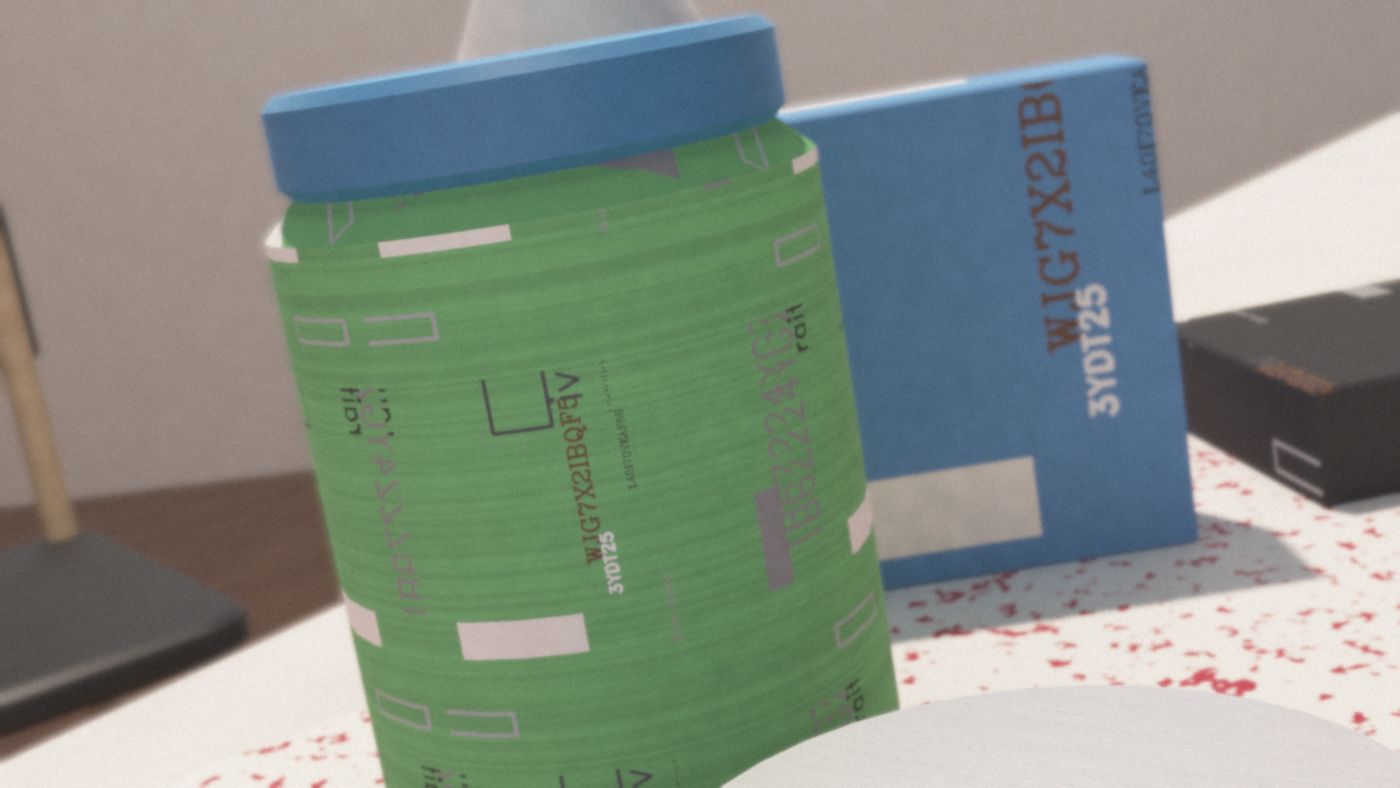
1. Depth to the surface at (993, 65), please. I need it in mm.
3338 mm.
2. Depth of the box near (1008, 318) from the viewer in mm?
332 mm.
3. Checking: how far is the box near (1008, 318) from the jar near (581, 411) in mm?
130 mm.
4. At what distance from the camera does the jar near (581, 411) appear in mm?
227 mm.
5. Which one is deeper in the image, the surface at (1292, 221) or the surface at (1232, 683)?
The surface at (1292, 221).
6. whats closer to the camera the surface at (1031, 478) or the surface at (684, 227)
The surface at (684, 227).
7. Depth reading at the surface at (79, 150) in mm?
3674 mm.
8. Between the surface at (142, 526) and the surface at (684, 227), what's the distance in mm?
3484 mm.
